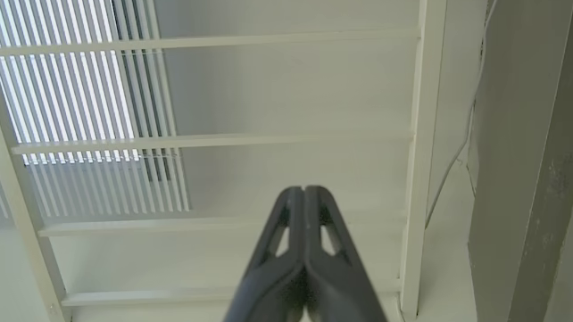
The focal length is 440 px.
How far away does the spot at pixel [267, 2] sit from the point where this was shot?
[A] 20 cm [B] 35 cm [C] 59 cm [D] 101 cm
D
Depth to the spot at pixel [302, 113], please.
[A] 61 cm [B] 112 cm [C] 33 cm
B
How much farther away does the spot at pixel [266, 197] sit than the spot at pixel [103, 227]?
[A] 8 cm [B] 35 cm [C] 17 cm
C
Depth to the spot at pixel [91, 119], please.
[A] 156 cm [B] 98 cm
B
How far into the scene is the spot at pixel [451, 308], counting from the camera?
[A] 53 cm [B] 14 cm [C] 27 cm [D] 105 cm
D
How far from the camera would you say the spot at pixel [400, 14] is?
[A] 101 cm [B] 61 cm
A
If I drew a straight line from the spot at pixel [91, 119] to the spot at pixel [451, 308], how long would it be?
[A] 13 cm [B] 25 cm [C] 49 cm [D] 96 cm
D
